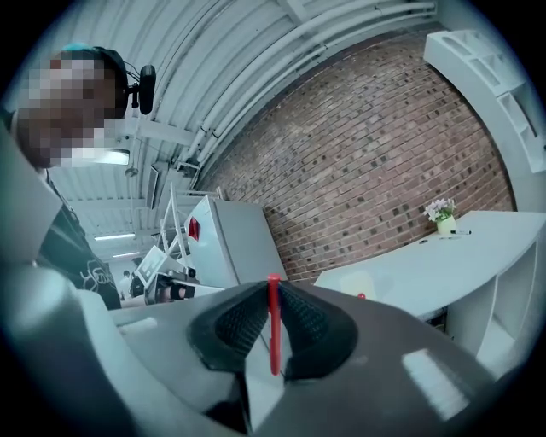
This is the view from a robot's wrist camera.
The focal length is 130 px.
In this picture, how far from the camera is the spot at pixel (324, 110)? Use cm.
86.4 centimeters.
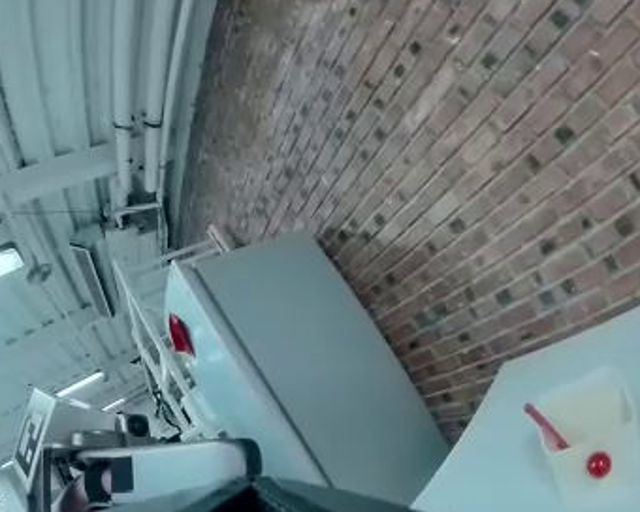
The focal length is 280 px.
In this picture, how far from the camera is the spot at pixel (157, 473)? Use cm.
9.3 centimeters.
